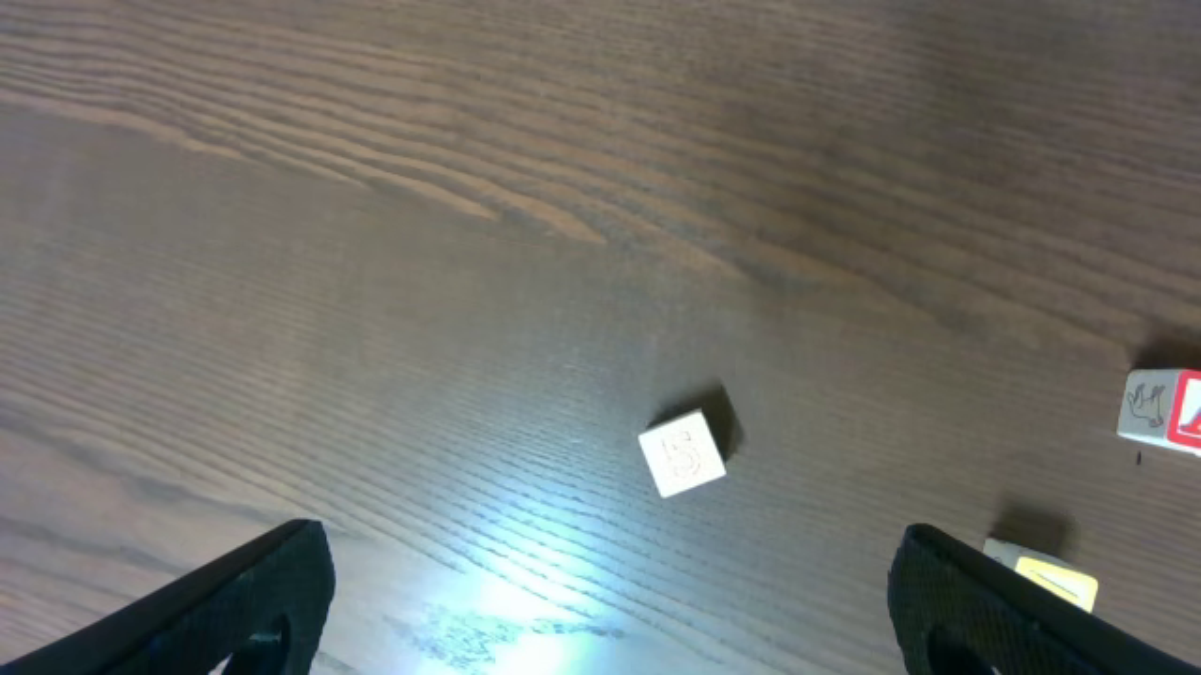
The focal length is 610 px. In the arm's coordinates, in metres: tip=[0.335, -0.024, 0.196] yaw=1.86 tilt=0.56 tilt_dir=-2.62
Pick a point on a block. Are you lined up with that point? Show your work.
Block: pixel (678, 443)
Where the gripper would land: (660, 450)
Offset right in the picture ≈ 0.007 m
Offset up in the picture ≈ 0.004 m
Picture right, in the arm's axes = (cos(yaw), sin(yaw)) = (cos(1.86), sin(1.86)) = (-0.285, 0.958)
Picture up, in the arm's axes = (-sin(yaw), cos(yaw)) = (-0.958, -0.285)
Move = offset right × picture right + offset up × picture up = 0.007 × (-0.285, 0.958) + 0.004 × (-0.958, -0.285) = (-0.006, 0.006) m
New position = tip + move = (0.335, -0.024) + (-0.006, 0.006) = (0.329, -0.018) m
Length of the move = √((-0.006)² + 0.006²) = 0.008 m
Lined up (within 0.02 m)? 0.008 < 0.02, so yes
